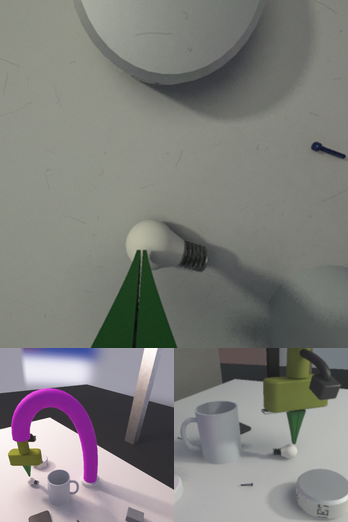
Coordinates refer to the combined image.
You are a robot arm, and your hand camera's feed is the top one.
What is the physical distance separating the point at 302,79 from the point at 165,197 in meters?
0.108

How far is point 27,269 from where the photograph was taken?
0.180 metres

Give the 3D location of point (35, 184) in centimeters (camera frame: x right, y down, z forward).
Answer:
(-8.7, 0.7, 16.3)

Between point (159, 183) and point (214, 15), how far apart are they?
9.7cm

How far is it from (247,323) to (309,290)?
0.058m

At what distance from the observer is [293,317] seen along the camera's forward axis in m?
0.186

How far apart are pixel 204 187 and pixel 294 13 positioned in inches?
4.33

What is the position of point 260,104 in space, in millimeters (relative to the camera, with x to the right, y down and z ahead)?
(52, -41, 166)

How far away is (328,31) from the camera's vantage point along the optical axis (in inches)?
6.22

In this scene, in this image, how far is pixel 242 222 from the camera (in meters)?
0.189

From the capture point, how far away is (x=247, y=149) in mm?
173

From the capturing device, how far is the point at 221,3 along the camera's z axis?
0.115m

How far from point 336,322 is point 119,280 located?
13.7 centimetres

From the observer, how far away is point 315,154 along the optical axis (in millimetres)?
180

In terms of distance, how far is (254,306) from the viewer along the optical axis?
0.696 feet

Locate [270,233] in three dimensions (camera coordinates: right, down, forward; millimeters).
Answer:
(67, 42, 194)

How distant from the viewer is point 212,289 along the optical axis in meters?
0.203

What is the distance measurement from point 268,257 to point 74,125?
0.528ft
